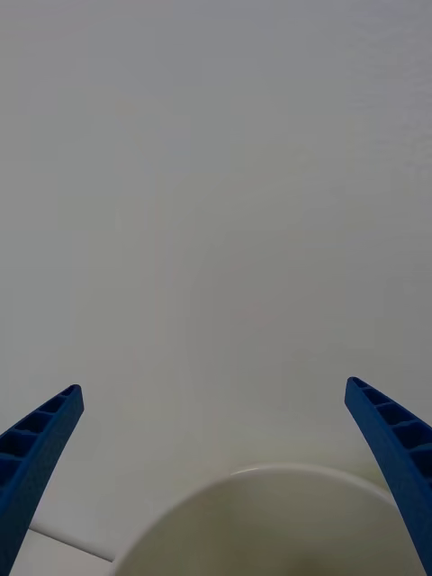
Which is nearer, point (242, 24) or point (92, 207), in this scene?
point (242, 24)

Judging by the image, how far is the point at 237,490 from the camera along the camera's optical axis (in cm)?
25.1

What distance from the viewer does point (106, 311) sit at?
291 millimetres

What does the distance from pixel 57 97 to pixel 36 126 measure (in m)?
0.029

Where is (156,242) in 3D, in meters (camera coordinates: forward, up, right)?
(0.249, 0.033, -0.041)

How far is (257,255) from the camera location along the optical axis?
0.221m

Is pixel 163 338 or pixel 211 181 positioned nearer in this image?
pixel 211 181

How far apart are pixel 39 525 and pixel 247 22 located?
645 millimetres

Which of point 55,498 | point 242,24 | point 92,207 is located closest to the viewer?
point 242,24

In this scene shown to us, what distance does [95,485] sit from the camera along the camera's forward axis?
0.405 meters

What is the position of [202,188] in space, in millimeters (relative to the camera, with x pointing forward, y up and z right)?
(223, 63, -8)

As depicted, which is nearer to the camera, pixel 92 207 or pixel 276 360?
pixel 276 360

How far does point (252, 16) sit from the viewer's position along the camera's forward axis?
7.15 inches

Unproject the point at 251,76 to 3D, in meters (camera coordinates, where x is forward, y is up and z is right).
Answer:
(0.191, 0.116, 0.020)

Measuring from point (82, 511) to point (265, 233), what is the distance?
1.421 ft

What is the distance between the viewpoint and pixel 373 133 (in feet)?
0.581

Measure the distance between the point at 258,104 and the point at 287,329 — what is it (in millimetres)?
135

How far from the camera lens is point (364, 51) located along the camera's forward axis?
0.168m

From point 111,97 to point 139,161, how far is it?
4.4 cm

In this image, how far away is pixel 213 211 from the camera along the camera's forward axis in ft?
0.737

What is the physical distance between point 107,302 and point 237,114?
17.2cm

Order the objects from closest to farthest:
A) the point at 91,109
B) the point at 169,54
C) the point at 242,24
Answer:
the point at 242,24
the point at 169,54
the point at 91,109

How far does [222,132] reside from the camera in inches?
8.14
